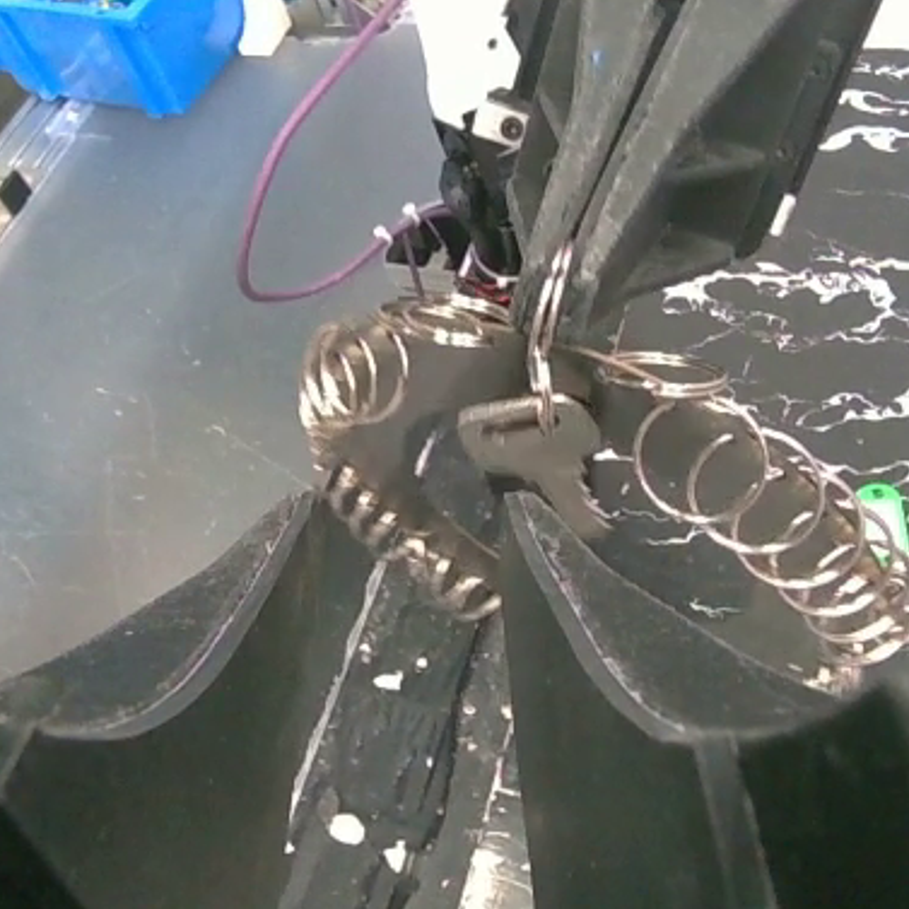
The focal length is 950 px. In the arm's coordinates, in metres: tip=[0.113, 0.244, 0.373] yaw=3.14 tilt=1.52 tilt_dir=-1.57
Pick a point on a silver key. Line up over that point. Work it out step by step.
Silver key: at (505, 442)
Going straight down, the gripper lands at: (569, 905)
Error right in the image ≈ 0.014 m (measured parallel to the ground, though from here the point appears left of the landing spot)
Error up in the image ≈ 0.025 m
Image right, in the arm's axes = (cos(yaw), sin(yaw)) = (cos(3.14), sin(3.14)) = (-1.000, 0.002)
Image up, in the arm's axes = (-sin(yaw), cos(yaw)) = (-0.002, -1.000)
Move = error right × image right + error up × image up = 0.014 × (-1.000, 0.002) + 0.025 × (-0.002, -1.000) = (-0.014, -0.025) m
Goal = tip + move = (0.113, 0.244) + (-0.014, -0.025) = (0.099, 0.219) m
Distance to move = √((-0.014)² + (-0.025)²) = 0.029 m
Lined up to begin with (within 0.02 m)? 0.029 ≥ 0.02, so no
